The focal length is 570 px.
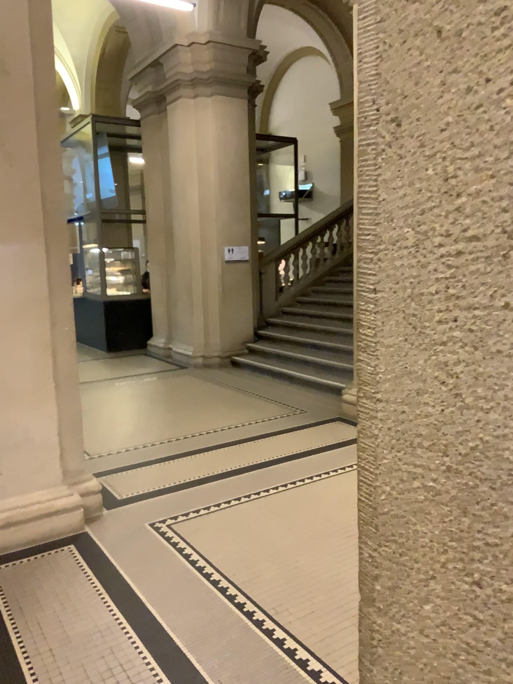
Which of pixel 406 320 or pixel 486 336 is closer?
pixel 486 336

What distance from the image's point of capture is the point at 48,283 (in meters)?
3.36

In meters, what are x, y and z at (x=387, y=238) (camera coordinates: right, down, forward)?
(0.09, -0.06, 0.37)

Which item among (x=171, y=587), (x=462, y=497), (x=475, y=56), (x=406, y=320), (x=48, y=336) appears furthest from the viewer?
(x=48, y=336)

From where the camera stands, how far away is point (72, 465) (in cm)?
363

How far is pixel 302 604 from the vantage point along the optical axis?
2674 mm

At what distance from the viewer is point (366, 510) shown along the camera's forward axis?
41 cm

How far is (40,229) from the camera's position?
3258 mm

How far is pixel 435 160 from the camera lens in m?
0.34

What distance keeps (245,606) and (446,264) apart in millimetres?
2674

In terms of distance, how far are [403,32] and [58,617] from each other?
290 centimetres

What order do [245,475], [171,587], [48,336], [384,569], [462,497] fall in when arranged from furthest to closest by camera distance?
1. [245,475]
2. [48,336]
3. [171,587]
4. [384,569]
5. [462,497]

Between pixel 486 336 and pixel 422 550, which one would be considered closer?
pixel 486 336

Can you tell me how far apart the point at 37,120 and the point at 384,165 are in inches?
130

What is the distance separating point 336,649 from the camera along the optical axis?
2346mm

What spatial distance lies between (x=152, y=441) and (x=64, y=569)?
6.45ft

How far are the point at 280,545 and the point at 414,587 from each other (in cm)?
303

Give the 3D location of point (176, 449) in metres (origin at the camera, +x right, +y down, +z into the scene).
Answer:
(-0.66, 0.96, 4.81)

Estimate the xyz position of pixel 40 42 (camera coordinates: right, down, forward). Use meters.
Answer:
(-1.23, -1.67, 3.27)

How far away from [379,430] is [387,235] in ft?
0.44

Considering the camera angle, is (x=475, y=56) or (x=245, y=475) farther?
(x=245, y=475)

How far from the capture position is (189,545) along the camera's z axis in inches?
129

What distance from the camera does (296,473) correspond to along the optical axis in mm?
4297
